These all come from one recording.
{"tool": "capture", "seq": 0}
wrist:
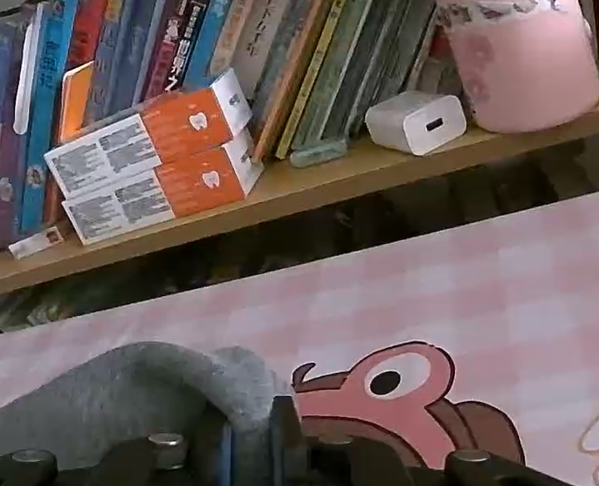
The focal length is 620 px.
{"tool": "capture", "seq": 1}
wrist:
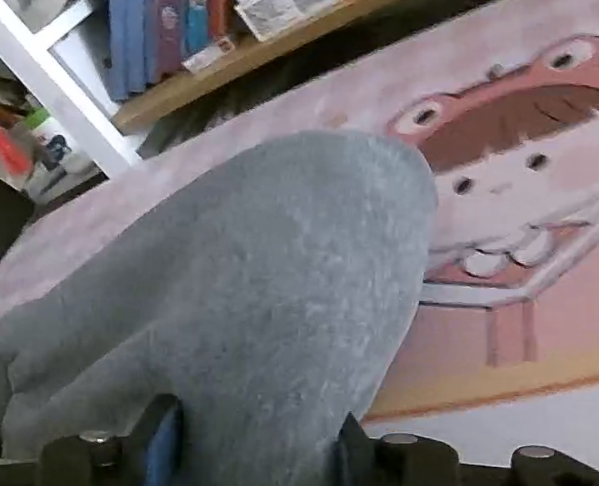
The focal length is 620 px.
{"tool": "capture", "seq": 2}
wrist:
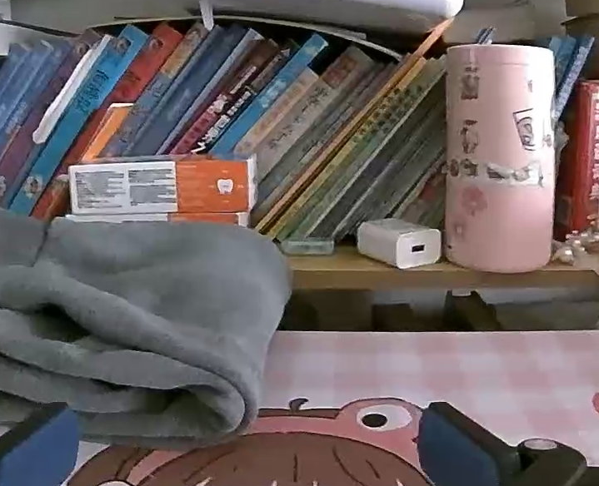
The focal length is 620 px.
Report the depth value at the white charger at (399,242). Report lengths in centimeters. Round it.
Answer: Around 44 centimeters.
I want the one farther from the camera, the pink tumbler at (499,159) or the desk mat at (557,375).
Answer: My answer is the pink tumbler.
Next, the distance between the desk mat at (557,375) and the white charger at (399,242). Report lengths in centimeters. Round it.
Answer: Close to 15 centimeters.
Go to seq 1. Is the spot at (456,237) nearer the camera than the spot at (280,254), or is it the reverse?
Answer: the spot at (280,254)
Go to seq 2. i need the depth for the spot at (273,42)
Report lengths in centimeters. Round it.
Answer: Close to 47 centimeters.
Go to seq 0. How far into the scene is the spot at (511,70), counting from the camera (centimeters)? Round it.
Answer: Somewhere near 31 centimeters.
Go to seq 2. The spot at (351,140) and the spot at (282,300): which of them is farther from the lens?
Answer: Farther: the spot at (351,140)
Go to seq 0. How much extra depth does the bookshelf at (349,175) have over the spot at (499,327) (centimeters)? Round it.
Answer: by 12 centimeters
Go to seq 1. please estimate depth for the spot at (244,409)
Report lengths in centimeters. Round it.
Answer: 12 centimeters, roughly.
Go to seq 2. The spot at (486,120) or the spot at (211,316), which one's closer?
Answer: That would be the spot at (211,316).
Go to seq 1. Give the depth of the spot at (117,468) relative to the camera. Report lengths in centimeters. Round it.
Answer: Looks like 9 centimeters.
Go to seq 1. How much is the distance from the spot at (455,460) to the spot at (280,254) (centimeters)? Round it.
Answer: My estimate is 7 centimeters.
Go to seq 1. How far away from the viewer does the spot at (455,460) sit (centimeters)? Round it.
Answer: Estimated at 9 centimeters.
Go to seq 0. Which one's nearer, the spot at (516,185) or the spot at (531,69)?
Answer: The closer one is the spot at (531,69).
